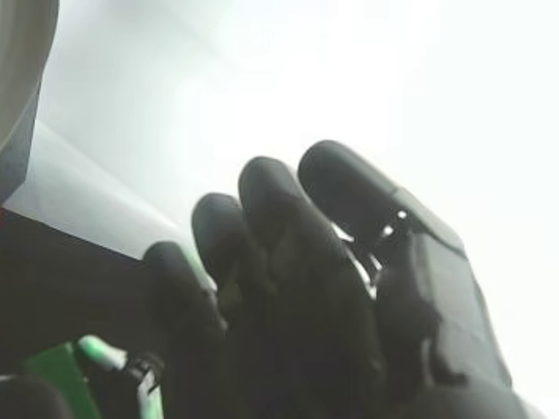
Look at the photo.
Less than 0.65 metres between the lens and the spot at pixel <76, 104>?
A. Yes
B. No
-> A. Yes
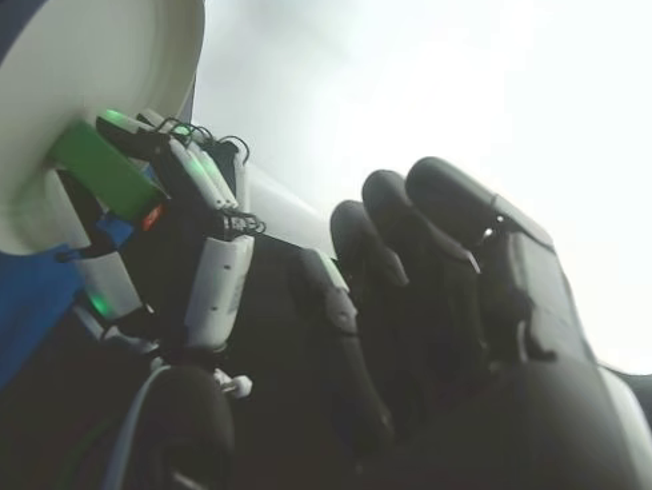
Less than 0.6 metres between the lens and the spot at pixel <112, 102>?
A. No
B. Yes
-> B. Yes
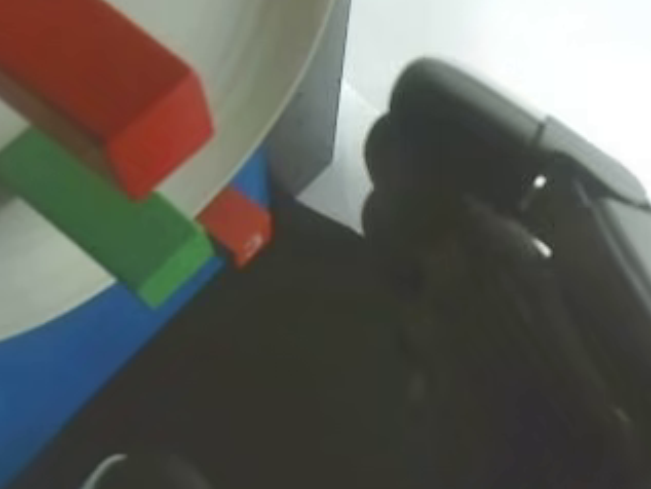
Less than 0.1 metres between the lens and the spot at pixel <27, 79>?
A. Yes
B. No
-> B. No
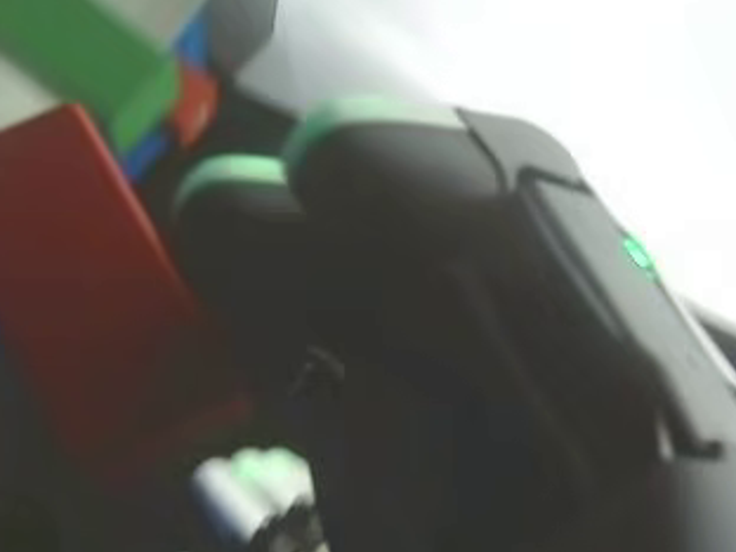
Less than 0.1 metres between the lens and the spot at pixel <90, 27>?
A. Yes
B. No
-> B. No
